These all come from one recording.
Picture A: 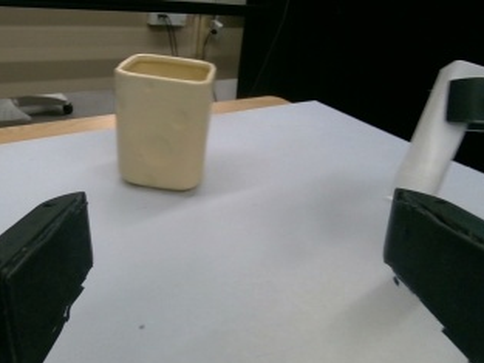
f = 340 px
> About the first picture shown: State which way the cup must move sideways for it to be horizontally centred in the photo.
right
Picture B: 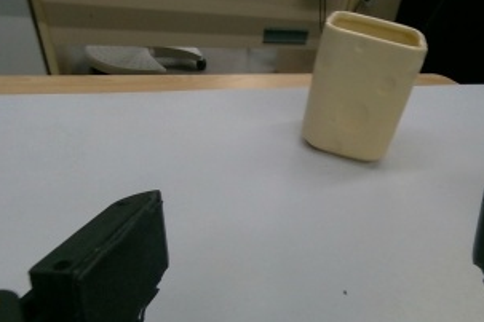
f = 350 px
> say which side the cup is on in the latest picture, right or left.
right
